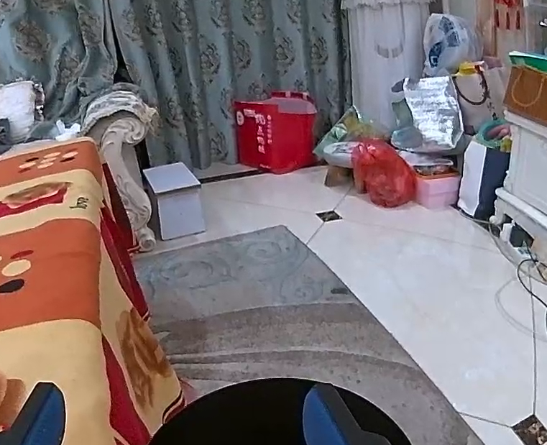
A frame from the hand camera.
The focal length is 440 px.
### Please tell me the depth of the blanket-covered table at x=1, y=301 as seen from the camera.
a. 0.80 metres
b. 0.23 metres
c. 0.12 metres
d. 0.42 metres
d

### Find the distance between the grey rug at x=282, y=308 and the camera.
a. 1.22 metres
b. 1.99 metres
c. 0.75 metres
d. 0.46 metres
a

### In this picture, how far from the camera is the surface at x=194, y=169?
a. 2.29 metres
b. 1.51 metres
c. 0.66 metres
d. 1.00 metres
a

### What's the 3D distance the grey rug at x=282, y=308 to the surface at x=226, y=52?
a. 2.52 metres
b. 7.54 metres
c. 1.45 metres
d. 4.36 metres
c

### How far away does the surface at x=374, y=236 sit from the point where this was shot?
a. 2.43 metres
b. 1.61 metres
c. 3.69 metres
b

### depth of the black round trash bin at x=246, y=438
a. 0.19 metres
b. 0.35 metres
b

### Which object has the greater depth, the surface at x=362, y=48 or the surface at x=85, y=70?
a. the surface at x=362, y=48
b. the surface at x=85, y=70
a

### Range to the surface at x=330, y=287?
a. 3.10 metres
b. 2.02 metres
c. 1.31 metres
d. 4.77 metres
c

